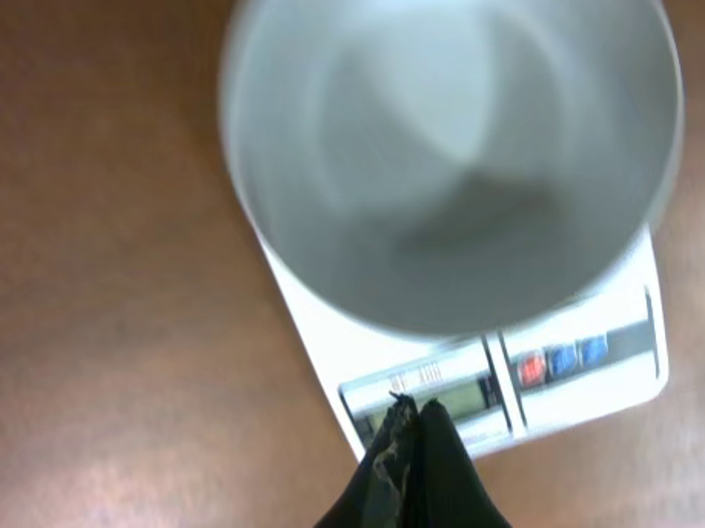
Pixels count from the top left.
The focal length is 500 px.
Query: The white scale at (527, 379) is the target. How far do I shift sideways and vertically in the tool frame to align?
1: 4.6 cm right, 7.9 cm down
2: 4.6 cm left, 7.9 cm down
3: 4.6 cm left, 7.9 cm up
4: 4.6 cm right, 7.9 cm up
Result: 1: 4.6 cm right, 7.9 cm down
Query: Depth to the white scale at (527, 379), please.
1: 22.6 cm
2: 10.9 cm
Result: 1: 22.6 cm
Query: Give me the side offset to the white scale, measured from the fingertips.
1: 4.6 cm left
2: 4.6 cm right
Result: 2: 4.6 cm right
